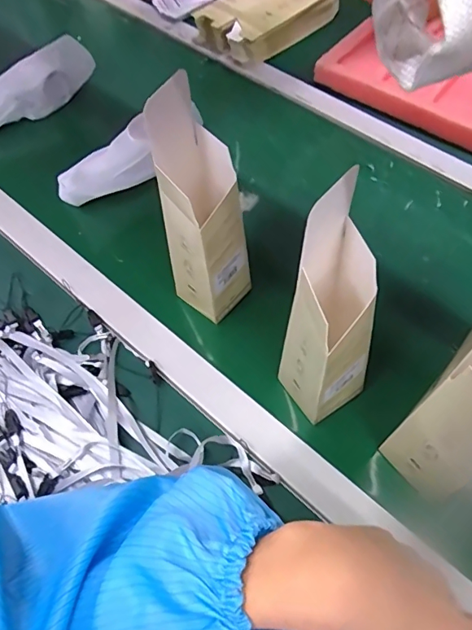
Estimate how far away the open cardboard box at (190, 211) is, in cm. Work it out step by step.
Edge pixels: (176, 71), (222, 318)
Real size ≈ 22.8 cm
Size in pixels = √((222 − 176)² + (318 − 71)²) = 251 px
Focal length ≈ 480 px
Distance from the camera = focal length × real size / size in pixels = 480 × 22.8 / 251 = 43.6 cm
